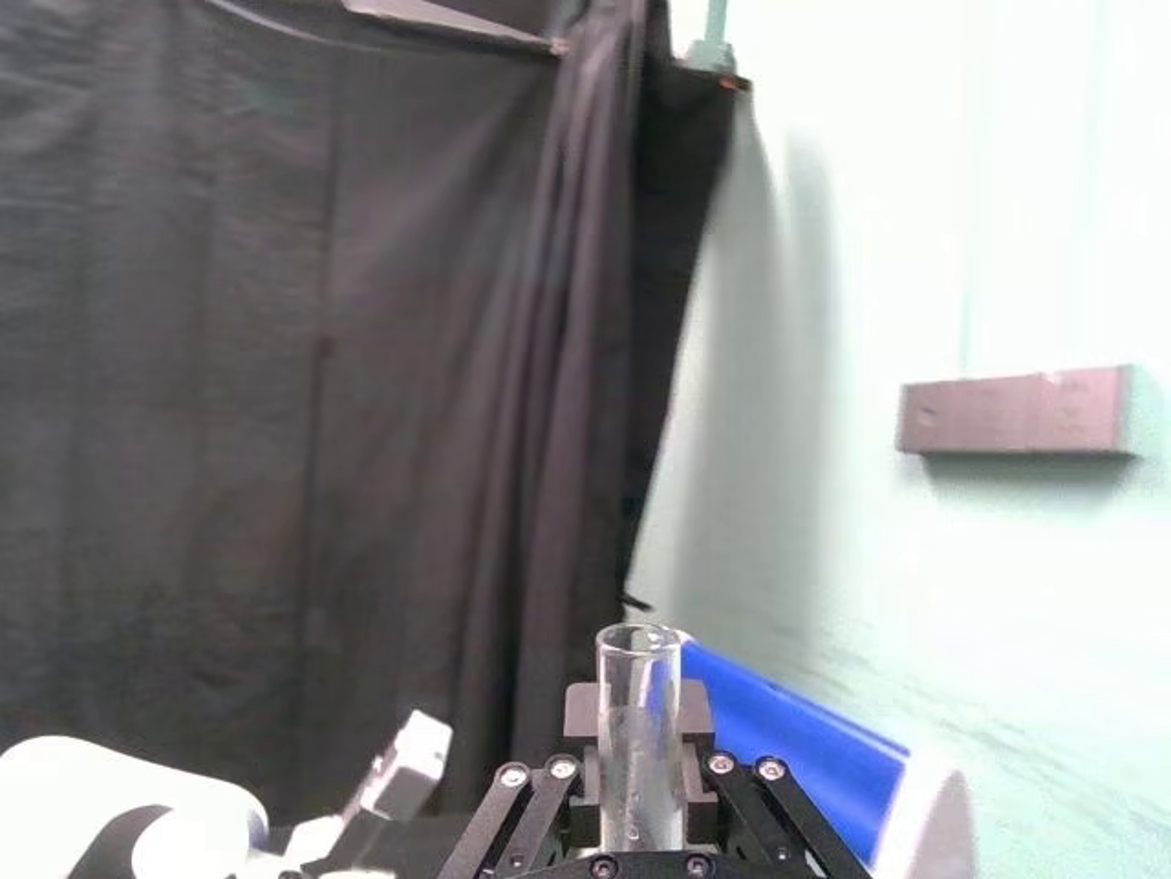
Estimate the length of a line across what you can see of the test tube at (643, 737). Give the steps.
True span ~ 1.6 cm
Edges: (598, 738), (679, 737)
Span in the image = sqrt((679 - 598)**2 + (738 - 737)**2) = 81 px
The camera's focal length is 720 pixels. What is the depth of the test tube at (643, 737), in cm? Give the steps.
Depth = focal length * true span / span in the image = 720 * 1.6 / 81 = 14.2 cm
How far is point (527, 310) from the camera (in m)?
1.185
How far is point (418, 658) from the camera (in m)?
1.199
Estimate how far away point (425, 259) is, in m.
1.256
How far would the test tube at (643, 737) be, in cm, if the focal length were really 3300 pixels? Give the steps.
Depth = focal length * true span / span in the image = 3300 * 1.6 / 81 = 65.2 cm
